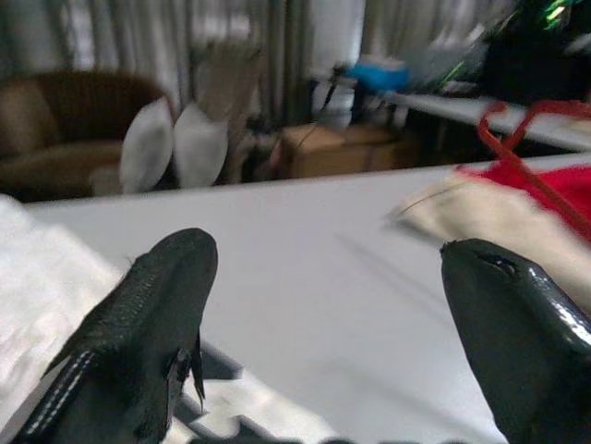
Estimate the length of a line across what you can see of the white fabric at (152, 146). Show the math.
True span: about 12.8 cm
Edge pixels: (124, 142), (171, 149)
Span in pixels = sqrt((171 - 124)^2 + (149 - 142)^2) = 48 px
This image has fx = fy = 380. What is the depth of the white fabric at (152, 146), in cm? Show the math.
Distance = focal length * true span / span in pixels = 380 * 12.8 / 48 = 101.3 cm
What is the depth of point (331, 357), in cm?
24.6
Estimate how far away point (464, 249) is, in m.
0.090
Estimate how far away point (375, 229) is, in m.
0.413
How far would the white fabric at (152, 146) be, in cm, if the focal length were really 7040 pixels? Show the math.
Distance = focal length * true span / span in pixels = 7040 * 12.8 / 48 = 1877.3 cm
